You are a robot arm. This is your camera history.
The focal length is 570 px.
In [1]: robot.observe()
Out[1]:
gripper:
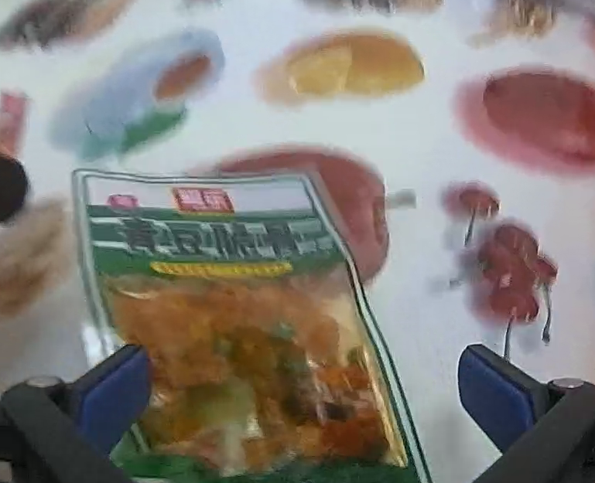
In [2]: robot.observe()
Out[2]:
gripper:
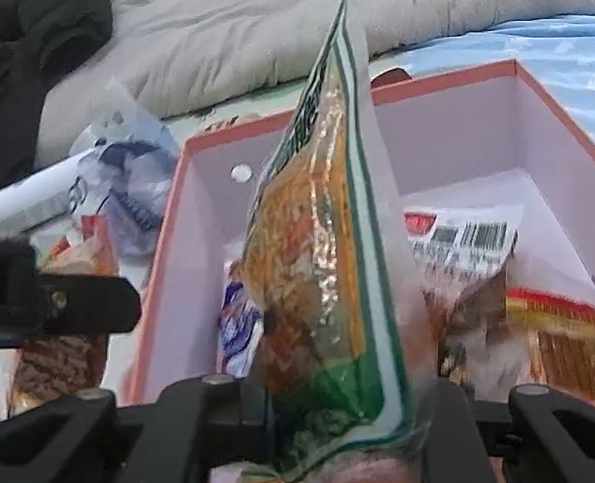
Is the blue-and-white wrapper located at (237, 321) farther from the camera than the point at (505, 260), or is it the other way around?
The blue-and-white wrapper located at (237, 321).

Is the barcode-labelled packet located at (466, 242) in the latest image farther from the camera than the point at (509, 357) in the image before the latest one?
Yes.

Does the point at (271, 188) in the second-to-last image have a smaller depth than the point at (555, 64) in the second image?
Yes.

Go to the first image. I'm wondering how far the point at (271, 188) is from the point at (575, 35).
0.246 m.

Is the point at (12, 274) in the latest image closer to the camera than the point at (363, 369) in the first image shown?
Yes.

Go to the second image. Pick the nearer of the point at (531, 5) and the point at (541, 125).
The point at (541, 125).

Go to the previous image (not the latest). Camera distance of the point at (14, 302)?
0.208 m.

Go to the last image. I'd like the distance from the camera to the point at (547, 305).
0.339 m.

